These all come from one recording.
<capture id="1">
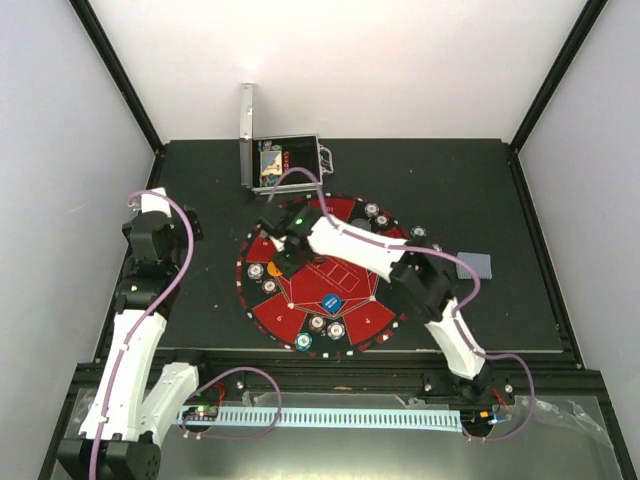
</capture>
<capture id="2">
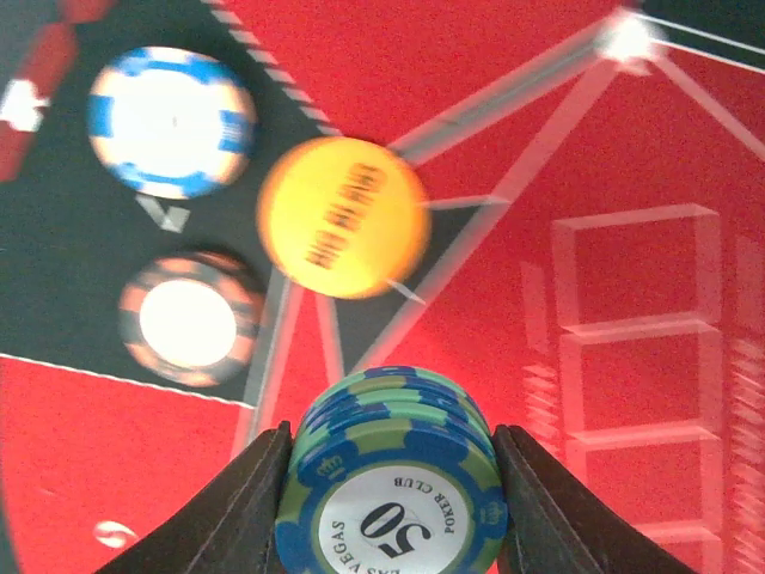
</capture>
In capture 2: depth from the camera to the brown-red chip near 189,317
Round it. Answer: 6 inches from the camera.
